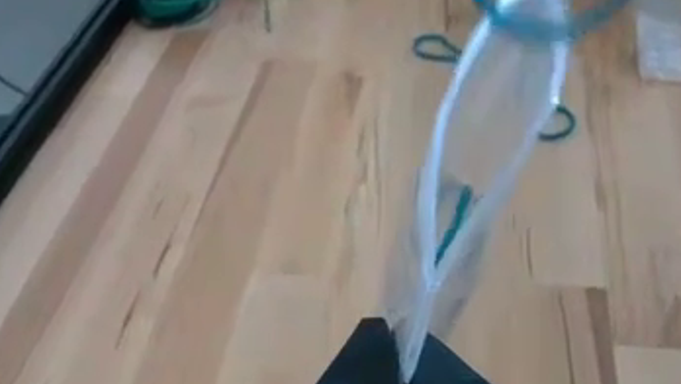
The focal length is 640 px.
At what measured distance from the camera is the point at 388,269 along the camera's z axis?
32.3 centimetres

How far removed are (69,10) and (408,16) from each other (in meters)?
2.204

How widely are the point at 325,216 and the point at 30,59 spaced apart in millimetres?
2123

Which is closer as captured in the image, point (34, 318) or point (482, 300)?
point (482, 300)

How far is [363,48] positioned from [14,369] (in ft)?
1.015

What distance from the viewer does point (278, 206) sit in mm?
368

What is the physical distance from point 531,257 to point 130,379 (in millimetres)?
205

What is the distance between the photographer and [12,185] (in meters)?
0.420

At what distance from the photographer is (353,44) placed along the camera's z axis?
478 millimetres

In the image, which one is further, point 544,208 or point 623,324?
point 544,208

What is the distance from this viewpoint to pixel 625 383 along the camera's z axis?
0.261 metres

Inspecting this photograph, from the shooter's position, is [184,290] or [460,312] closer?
[460,312]

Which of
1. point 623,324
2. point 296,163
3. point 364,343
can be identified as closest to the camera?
point 364,343

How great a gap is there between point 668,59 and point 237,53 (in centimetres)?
30.0

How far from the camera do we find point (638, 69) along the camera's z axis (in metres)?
0.407

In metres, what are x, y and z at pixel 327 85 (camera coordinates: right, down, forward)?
(-0.009, -0.073, 0.446)

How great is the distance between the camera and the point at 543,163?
14.22 inches

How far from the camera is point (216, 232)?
361 mm

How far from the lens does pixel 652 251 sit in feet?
1.006

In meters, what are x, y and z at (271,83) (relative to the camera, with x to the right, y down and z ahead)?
(-0.049, -0.076, 0.459)

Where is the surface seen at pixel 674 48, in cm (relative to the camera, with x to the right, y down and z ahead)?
(21.6, -9.3, 41.8)

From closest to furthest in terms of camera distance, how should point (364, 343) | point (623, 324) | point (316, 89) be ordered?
point (364, 343)
point (623, 324)
point (316, 89)

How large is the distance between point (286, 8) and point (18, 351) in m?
0.336
